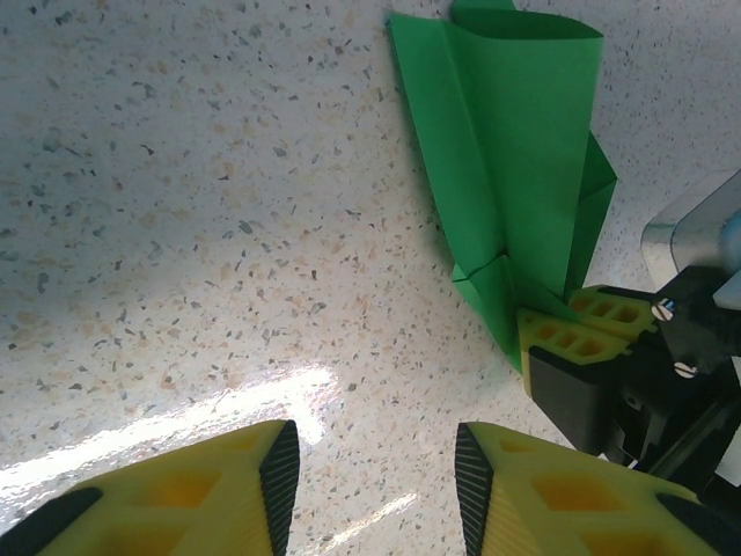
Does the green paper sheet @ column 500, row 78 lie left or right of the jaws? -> Aligning the TCP with the green paper sheet requires a shift to the right.
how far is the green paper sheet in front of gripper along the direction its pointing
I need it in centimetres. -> The axial distance from the jaws to the green paper sheet is 11.0 cm.
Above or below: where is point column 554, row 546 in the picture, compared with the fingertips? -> Point column 554, row 546 appears below the fingertips in the picture.
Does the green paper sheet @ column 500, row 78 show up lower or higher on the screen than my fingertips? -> The green paper sheet @ column 500, row 78 is higher in the 2D image.
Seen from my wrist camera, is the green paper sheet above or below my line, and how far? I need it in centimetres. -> In end-effector coordinates, the vertical delta from the gripper's pointing axis to the green paper sheet is 6.3 cm up.
